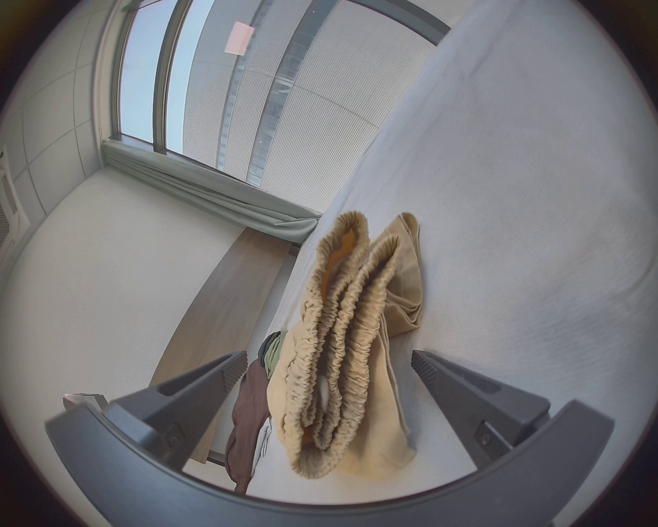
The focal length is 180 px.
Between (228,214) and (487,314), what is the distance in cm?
140.2

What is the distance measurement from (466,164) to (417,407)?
187 mm

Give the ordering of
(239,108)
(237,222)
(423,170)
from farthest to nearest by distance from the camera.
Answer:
(237,222), (239,108), (423,170)

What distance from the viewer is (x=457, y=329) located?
82mm

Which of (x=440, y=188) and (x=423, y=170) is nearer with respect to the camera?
(x=440, y=188)

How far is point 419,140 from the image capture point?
0.740 ft

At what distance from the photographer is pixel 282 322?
1.963ft

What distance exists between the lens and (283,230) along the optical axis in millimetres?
1201

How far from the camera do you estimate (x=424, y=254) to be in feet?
0.44

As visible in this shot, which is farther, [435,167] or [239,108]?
[239,108]

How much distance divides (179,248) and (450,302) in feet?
4.67

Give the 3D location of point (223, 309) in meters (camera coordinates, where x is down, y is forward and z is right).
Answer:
(0.259, 0.912, -0.596)

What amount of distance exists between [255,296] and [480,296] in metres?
1.11

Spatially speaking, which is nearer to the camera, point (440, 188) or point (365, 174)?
point (440, 188)

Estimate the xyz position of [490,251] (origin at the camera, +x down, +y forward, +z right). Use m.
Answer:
(-0.008, 0.079, 0.093)

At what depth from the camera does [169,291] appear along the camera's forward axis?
2.750ft

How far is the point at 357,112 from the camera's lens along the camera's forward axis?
749mm

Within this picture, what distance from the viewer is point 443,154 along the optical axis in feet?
0.51

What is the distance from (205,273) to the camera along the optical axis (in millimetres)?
998

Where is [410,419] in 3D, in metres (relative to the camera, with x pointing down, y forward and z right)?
(0.090, 0.077, 0.048)

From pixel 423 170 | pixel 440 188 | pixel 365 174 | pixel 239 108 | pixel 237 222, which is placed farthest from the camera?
pixel 237 222

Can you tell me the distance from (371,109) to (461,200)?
97.9 cm

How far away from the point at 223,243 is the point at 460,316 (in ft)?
4.53
